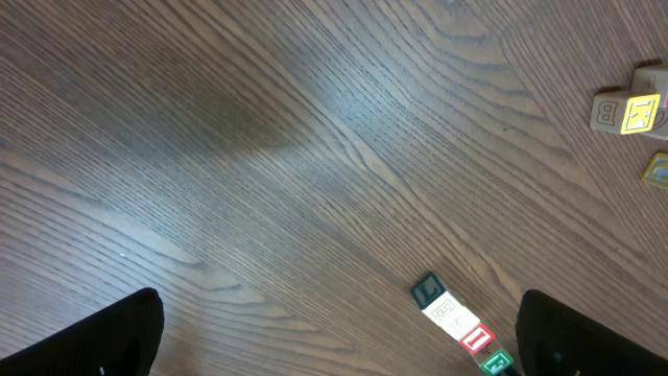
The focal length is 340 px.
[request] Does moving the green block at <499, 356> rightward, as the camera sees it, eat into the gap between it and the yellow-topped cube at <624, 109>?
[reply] yes
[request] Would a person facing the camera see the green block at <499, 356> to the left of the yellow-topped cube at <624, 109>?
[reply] no
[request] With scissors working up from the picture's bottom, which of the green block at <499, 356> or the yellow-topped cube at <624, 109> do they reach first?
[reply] the green block
